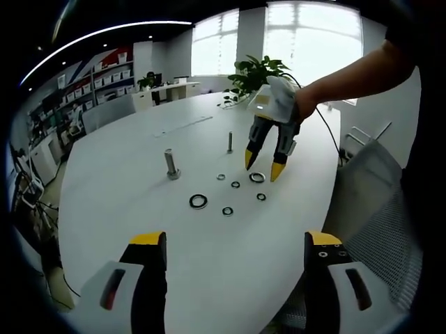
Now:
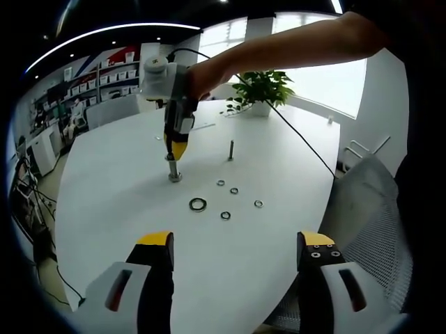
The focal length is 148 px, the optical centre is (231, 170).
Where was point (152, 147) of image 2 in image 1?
[149, 146]
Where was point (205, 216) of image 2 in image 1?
[206, 213]
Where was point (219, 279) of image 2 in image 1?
[223, 278]
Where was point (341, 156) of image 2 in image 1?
[342, 143]
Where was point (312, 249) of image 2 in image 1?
[319, 248]
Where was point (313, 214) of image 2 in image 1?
[318, 205]
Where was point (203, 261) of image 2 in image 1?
[205, 260]
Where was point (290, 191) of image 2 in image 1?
[293, 181]
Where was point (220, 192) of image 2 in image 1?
[221, 187]
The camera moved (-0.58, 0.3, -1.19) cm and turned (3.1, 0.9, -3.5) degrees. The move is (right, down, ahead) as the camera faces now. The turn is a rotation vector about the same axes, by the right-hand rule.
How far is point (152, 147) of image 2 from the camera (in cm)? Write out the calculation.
Match in image 1: (149, 146)
Lens distortion: too large to triangulate
Depth by eye: about 45.3 cm
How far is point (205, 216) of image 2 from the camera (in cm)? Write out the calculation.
Match in image 1: (206, 213)
Lens distortion: small
With the camera's turn undone = (206, 213) rotated by (-3.1, -0.9, 3.5) degrees = (200, 220)
Disparity in x = 200 - 205 = -5 px, too small to triangulate
Depth by eye: about 25.7 cm
